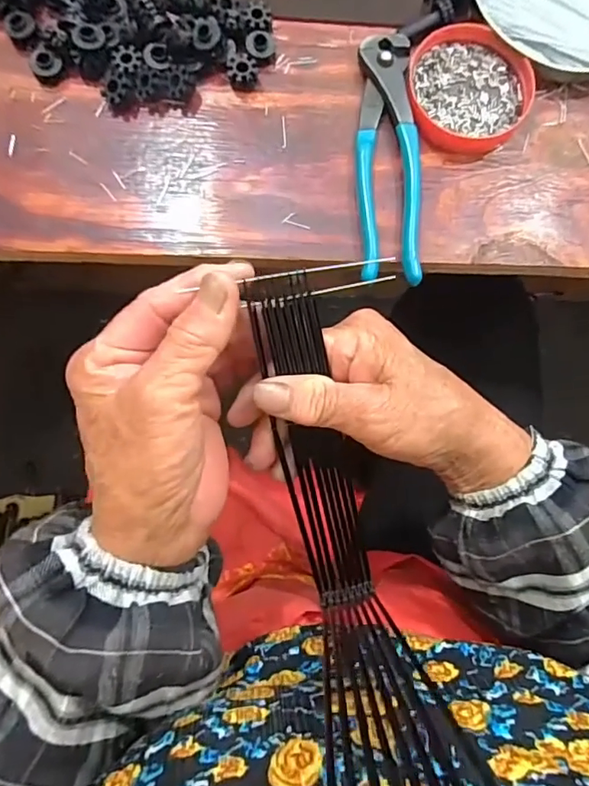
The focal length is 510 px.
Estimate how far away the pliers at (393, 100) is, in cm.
32.5
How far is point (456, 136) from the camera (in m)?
0.329
